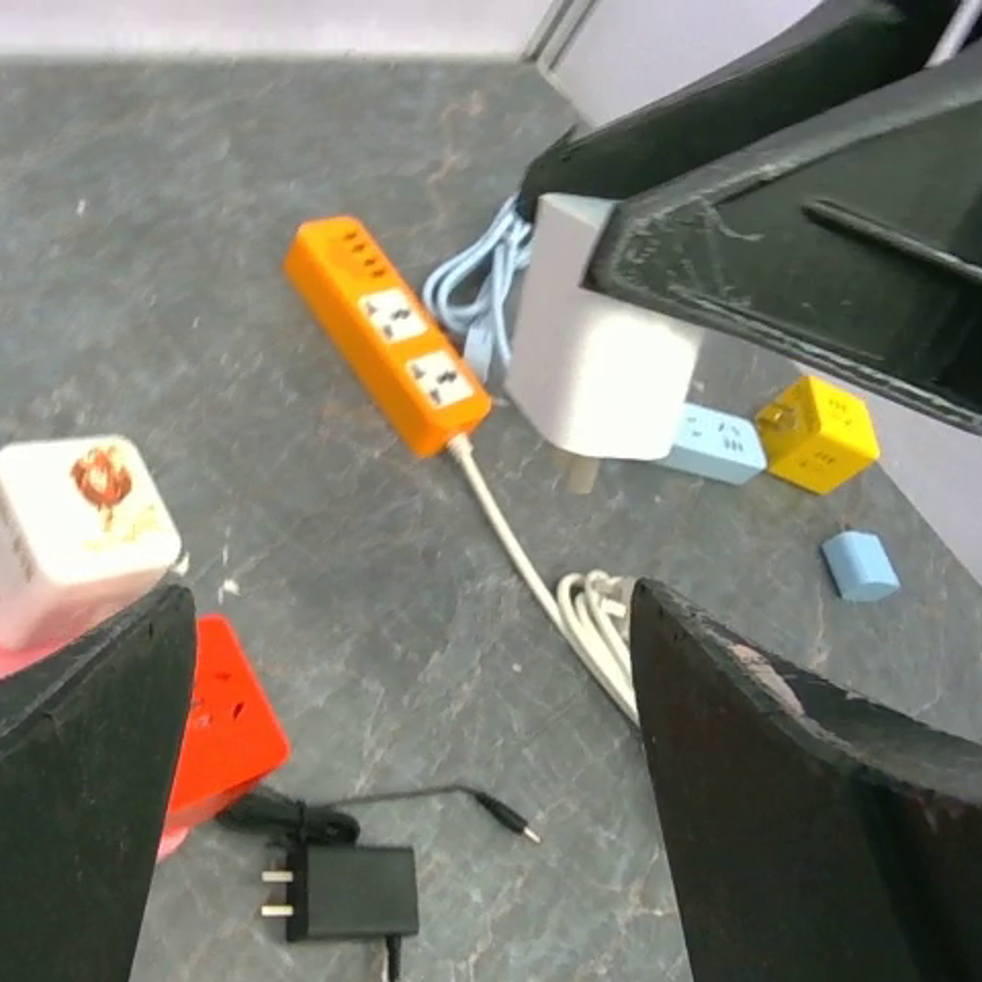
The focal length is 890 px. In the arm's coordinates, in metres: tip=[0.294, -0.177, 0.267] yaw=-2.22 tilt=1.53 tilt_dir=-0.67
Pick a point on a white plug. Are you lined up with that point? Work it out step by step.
White plug: at (66, 543)
Spot straight below the gripper: (140, 911)
Offset right in the image ≈ -0.058 m
Offset up in the image ≈ 0.093 m
Image right, in the arm's axes = (cos(yaw), sin(yaw)) = (cos(-2.22), sin(-2.22)) = (-0.605, -0.797)
Image up, in the arm's axes = (-sin(yaw), cos(yaw)) = (0.797, -0.605)
Move = offset right × image right + offset up × image up = -0.058 × (-0.605, -0.797) + 0.093 × (0.797, -0.605) = (0.109, -0.010) m
Goal = tip + move = (0.294, -0.177) + (0.109, -0.010) = (0.403, -0.187) m
Length of the move = √(0.109² + (-0.010)²) = 0.109 m
Lined up (within 0.02 m)? 0.109 ≥ 0.02, so no
